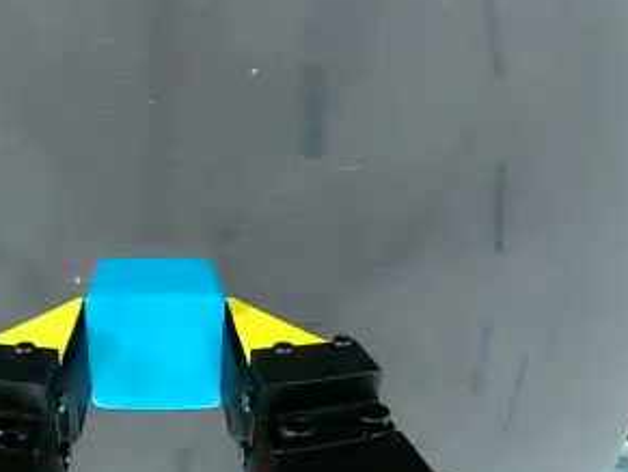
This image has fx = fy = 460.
measured depth of the blue cube @ (156, 332): 9.2 centimetres
dist the spot at pixel (478, 37) to the blue cube @ (156, 332): 15.5 centimetres
distance camera to the spot at pixel (102, 369): 8.9 centimetres
